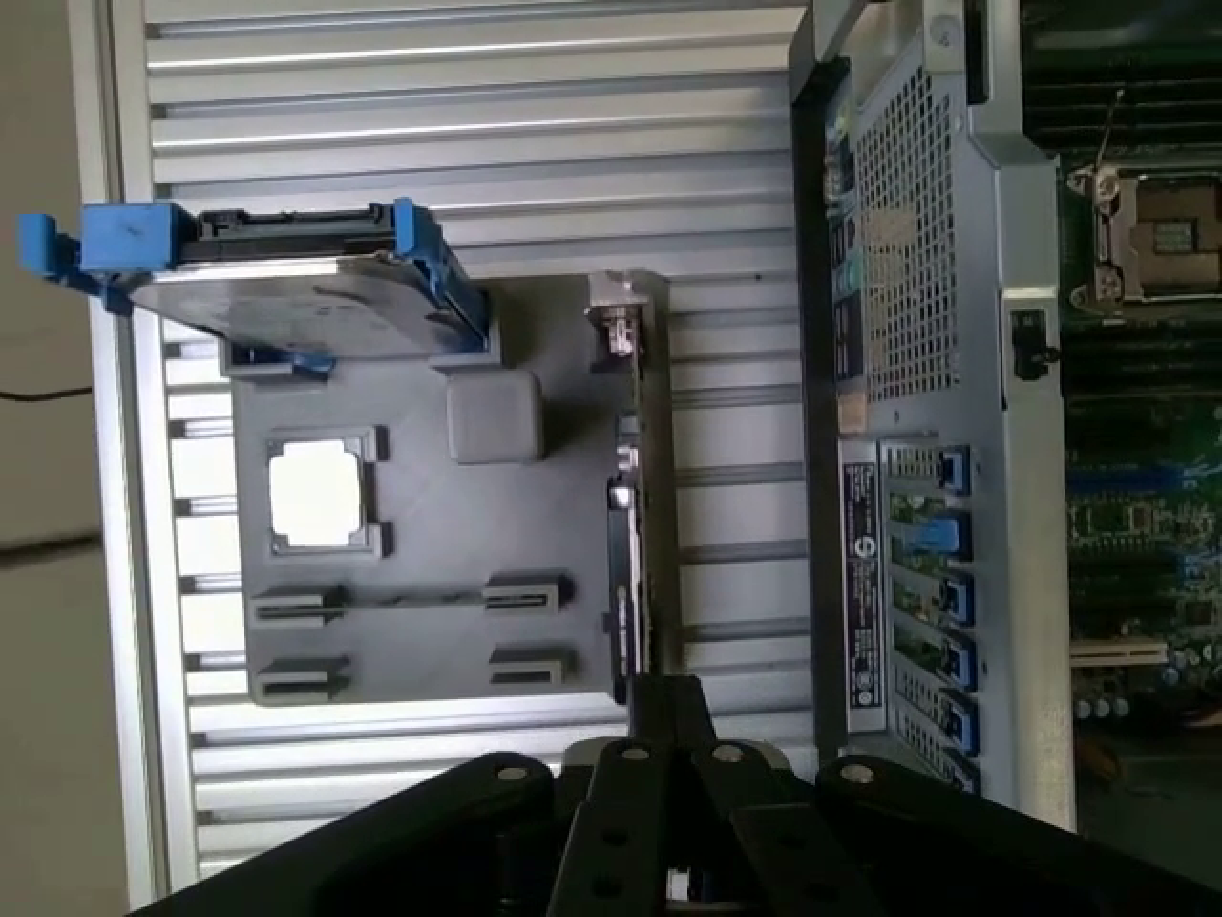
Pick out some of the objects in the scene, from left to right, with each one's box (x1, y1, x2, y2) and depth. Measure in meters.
1. gray square block: [447, 369, 544, 464]; 0.234 m
2. silver computer case: [790, 0, 1073, 827]; 0.235 m
3. green computer motherboard: [1025, 55, 1222, 728]; 0.355 m

